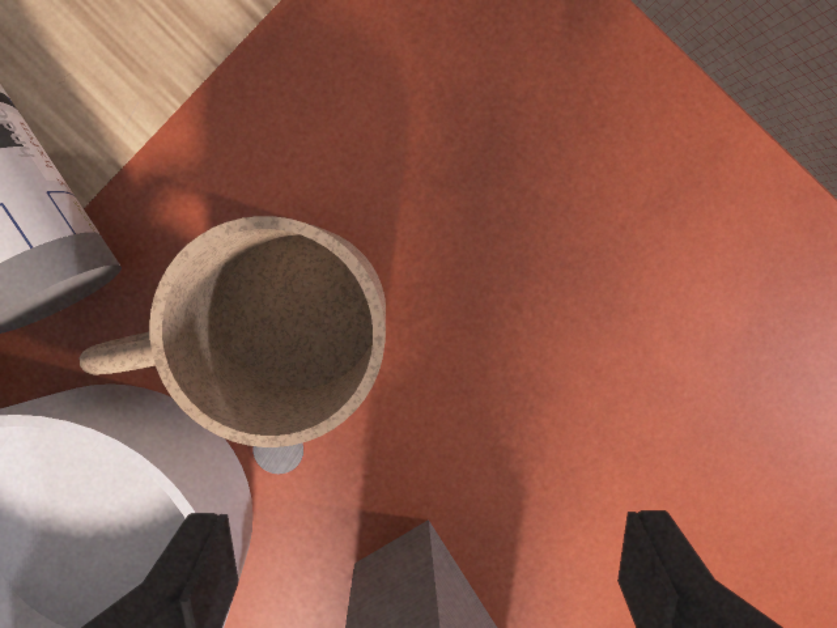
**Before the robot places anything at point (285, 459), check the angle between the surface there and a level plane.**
0 degrees

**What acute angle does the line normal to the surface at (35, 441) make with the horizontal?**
90 degrees

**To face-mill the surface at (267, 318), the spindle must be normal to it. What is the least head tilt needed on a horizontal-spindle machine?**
90 degrees

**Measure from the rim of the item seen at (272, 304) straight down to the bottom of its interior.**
64 millimetres

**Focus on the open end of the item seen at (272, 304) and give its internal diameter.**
71 millimetres

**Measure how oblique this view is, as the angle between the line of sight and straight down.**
7 degrees

